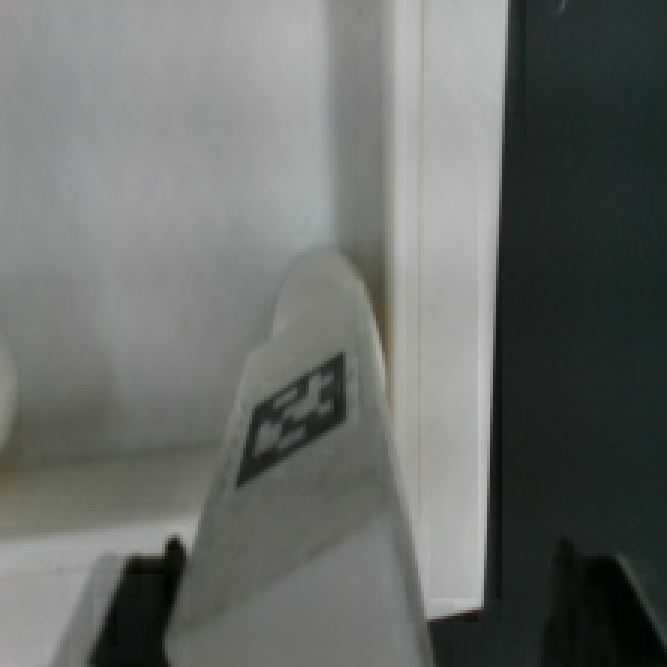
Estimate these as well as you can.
Q1. Find out if the spot at pixel (x=103, y=37) is farther than 60 mm from the camera
Return a boolean.
A1. True

Q2. Determine the distance from the spot at pixel (x=515, y=581) to the spot at pixel (x=82, y=154).
A2. 169 mm.

Q3. Quick one: depth of the spot at pixel (x=515, y=581)?
A3. 179 mm.

Q4. What's the depth of the spot at pixel (x=82, y=154) in this frame?
A4. 142 mm.

Q5. Is the gap between the camera and the spot at pixel (x=235, y=118) smaller than 200 mm? Return a boolean.
A5. True

Q6. I'd like the distance from the camera to the spot at pixel (x=503, y=184).
A6. 150 mm.

Q7. Not the pixel distance, the real one: how far is the spot at pixel (x=235, y=118) from the spot at pixel (x=503, y=184)?
A7. 84 mm.

Q8. What distance separates the spot at pixel (x=356, y=223) from the camera?
A8. 149 mm.

